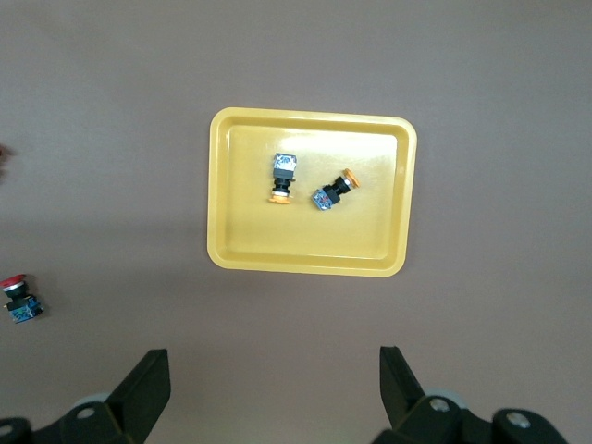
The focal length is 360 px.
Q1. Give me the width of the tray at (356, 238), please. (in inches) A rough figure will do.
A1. 13

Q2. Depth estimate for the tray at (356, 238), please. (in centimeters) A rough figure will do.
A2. 62

